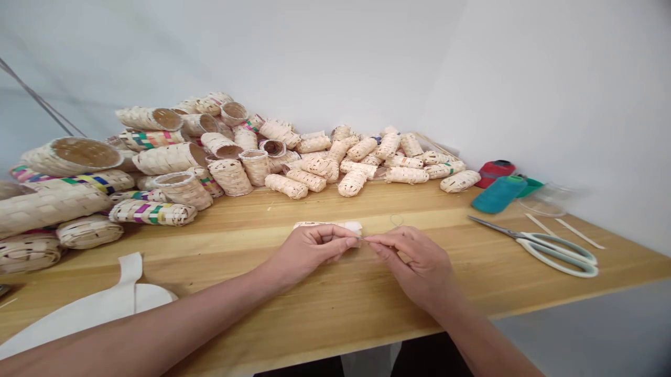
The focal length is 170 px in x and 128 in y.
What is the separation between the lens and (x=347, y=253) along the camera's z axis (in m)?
0.269

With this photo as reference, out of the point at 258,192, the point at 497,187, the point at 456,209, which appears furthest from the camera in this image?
the point at 258,192

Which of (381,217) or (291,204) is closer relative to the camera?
(381,217)

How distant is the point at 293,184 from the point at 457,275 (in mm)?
361

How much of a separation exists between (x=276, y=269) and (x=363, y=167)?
0.386 m

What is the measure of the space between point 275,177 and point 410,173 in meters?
0.356

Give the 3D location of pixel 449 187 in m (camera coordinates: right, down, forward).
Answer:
(0.296, -0.005, 0.425)

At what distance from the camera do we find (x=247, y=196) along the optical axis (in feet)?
1.392

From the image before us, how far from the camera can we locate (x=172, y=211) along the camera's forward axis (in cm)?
30.5

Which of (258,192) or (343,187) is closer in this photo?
(343,187)

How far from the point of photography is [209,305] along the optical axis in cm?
14.9

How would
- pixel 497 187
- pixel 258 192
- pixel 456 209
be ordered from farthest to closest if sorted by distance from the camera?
pixel 258 192 → pixel 456 209 → pixel 497 187

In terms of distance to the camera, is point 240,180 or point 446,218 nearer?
point 446,218

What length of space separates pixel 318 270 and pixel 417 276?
139mm

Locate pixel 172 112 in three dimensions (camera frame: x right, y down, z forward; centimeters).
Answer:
(-36.4, -23.0, 37.5)

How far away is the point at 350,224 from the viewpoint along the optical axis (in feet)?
0.882

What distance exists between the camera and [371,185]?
0.478 m

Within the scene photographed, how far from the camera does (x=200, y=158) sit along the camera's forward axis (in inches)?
16.50

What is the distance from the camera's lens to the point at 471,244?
29.4 centimetres

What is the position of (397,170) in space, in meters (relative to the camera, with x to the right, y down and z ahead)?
(0.176, -0.067, 0.454)

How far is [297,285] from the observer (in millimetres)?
226

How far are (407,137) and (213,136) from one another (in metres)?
0.575

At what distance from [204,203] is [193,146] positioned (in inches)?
7.48
